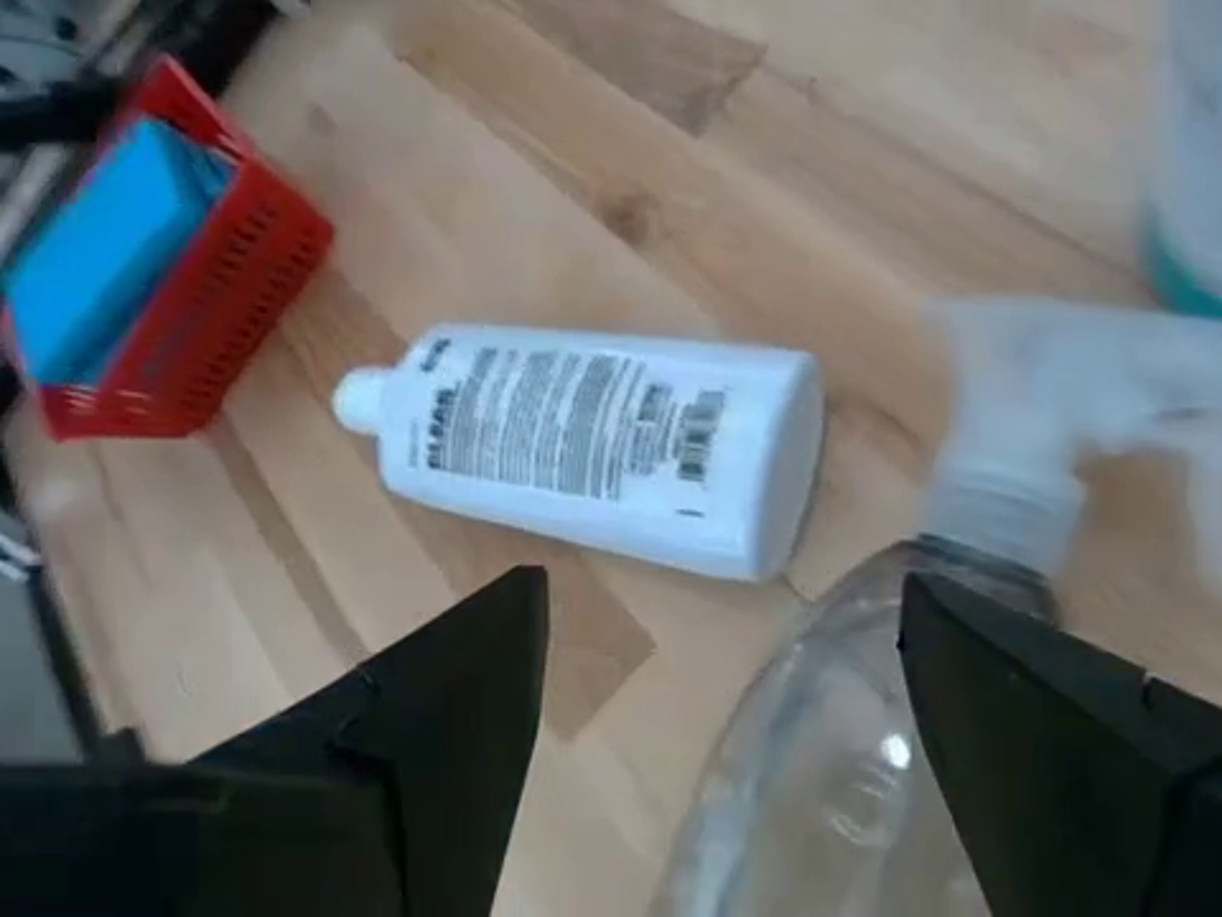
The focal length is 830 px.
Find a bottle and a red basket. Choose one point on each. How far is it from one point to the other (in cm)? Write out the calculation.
Bottle: at (622, 444), depth ≈ 23.7 cm
Red basket: at (258, 245), depth ≈ 35.2 cm
Gap in the image plane ≈ 18.1 cm
Depth gap = 35.2 - 23.7 = 11.5 cm
Distance = √(gap in the image plane² + depth gap²) = √(18.1² + 11.5²) = 21.4 cm
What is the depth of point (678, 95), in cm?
30.1
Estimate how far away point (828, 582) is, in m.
0.236
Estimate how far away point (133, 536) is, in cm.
40.5
